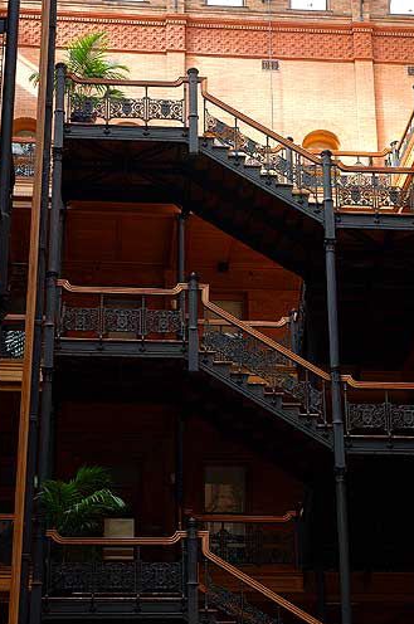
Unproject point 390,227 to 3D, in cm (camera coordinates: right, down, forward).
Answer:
(324, -150, 2313)

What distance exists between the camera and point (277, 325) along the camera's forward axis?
2375 centimetres

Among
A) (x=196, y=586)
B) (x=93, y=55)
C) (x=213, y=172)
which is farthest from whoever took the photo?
(x=93, y=55)

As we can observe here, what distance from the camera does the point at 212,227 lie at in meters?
27.6

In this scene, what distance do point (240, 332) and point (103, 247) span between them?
6.80 metres

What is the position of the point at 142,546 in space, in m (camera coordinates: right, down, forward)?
(-1.24, 4.55, 25.41)

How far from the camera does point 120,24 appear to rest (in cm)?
3151

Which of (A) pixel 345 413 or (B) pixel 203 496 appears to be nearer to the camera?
(A) pixel 345 413

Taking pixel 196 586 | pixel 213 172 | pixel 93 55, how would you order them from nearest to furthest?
pixel 196 586 < pixel 213 172 < pixel 93 55

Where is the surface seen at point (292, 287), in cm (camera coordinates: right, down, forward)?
(189, -54, 2897)

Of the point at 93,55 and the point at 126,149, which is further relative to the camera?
the point at 93,55

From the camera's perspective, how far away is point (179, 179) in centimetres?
2462

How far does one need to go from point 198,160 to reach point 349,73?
30.0 feet

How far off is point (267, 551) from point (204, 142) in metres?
7.62

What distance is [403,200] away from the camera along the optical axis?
23.8m

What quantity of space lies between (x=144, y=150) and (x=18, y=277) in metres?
4.25

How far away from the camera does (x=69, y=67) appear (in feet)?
88.4

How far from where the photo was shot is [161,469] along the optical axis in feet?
88.8

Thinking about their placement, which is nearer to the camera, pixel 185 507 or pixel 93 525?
pixel 93 525

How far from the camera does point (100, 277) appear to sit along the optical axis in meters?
28.8

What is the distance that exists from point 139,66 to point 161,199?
23.1 feet

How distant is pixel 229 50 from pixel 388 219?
32.5ft

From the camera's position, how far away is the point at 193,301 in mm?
22134
